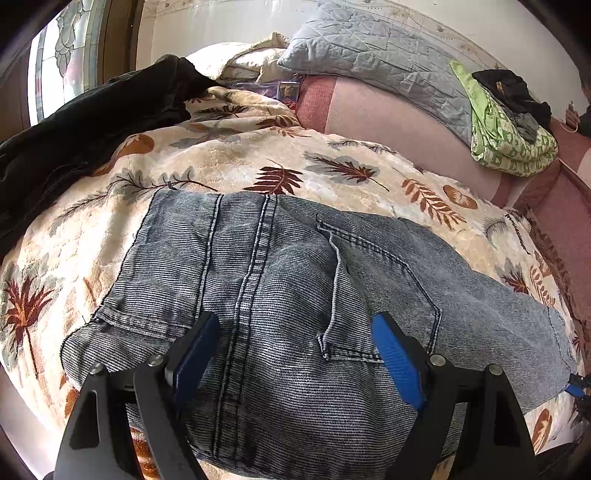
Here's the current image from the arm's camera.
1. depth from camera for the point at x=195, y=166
Roughly 25.3 cm from the viewpoint.
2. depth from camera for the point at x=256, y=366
Roughly 10.0 cm from the viewpoint.
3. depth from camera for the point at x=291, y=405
Roughly 9.0 cm from the viewpoint.
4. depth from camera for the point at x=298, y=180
Roughly 29.9 cm from the viewpoint.
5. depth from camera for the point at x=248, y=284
Roughly 12.6 cm from the viewpoint.
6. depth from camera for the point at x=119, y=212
Roughly 17.8 cm from the viewpoint.
